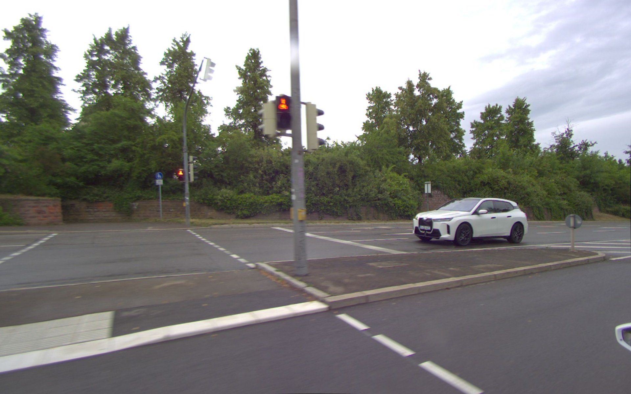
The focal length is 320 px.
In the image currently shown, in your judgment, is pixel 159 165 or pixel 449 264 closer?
pixel 449 264

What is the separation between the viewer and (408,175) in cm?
2896

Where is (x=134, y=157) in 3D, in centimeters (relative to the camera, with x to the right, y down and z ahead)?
(-1130, -247, 1992)

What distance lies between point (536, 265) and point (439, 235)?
4.10 meters

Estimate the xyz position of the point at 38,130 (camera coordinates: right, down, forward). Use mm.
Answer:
(-17647, -4203, 20459)

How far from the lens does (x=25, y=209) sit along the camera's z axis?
15.5 metres

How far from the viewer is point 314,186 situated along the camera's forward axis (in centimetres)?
2175

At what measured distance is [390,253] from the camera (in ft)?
25.2

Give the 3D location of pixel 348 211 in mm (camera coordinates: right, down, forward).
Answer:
(2072, 784, 22204)

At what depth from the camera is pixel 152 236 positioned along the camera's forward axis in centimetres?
1139

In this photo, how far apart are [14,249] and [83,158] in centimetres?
1412

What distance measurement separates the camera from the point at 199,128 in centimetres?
2234

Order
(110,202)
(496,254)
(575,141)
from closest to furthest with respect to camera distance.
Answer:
(496,254)
(110,202)
(575,141)

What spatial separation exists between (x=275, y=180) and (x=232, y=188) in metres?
2.78

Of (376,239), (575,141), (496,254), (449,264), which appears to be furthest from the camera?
(575,141)

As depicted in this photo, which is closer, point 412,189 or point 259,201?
point 259,201

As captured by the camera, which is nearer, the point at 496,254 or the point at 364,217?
the point at 496,254

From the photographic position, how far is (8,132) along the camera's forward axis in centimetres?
2667

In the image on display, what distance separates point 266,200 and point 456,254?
48.2ft

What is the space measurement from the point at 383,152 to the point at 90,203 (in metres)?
20.4

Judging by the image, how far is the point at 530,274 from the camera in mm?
6619

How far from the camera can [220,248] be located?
9.10m

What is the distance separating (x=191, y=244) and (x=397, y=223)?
42.7 ft
